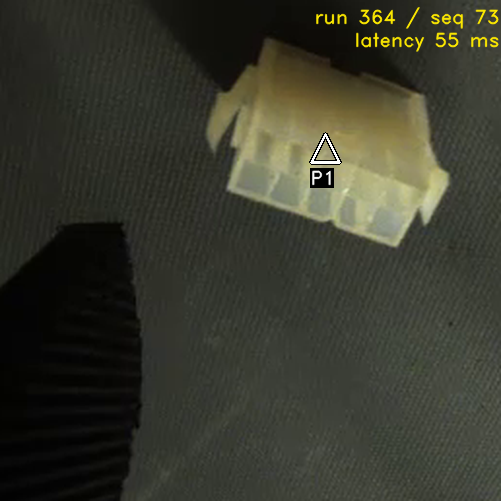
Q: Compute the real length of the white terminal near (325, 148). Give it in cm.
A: Maybe 3 centimetres.
